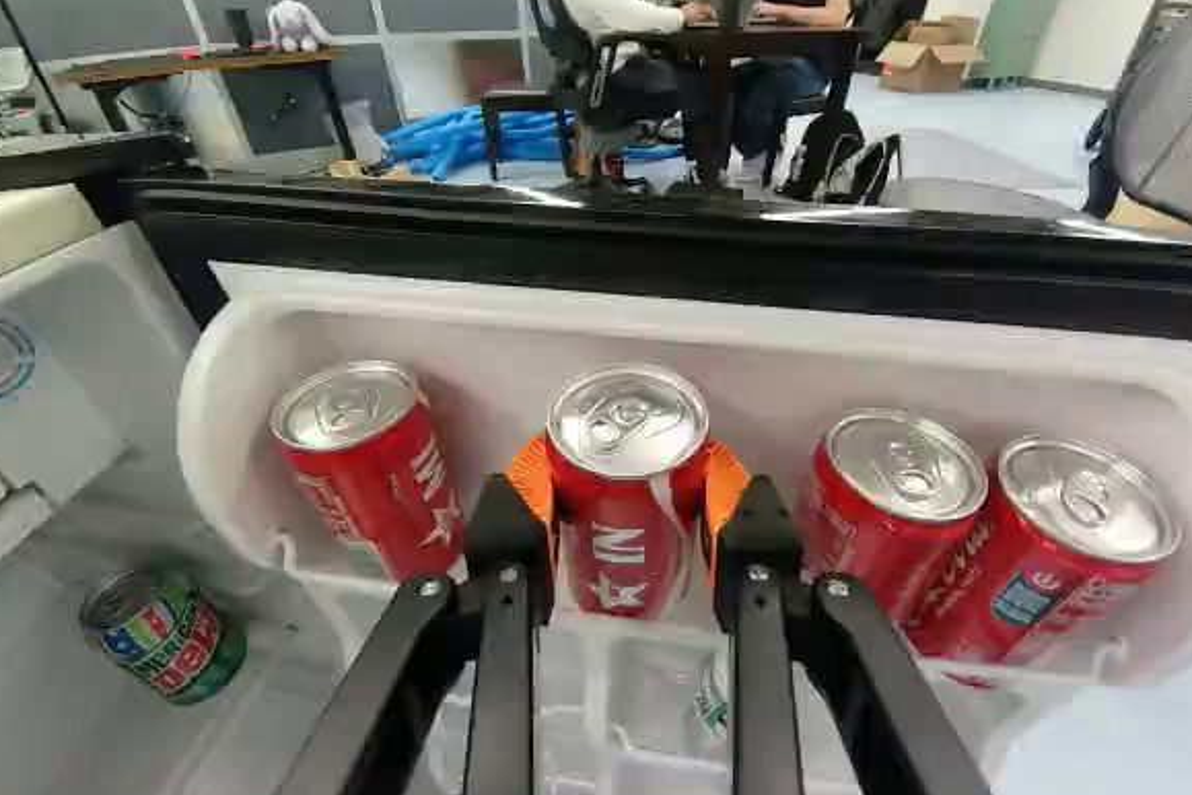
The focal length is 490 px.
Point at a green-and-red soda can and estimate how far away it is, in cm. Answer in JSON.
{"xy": [165, 637], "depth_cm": 34.7}
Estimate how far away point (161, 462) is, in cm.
29.7
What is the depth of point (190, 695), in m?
0.378
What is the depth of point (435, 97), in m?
3.159
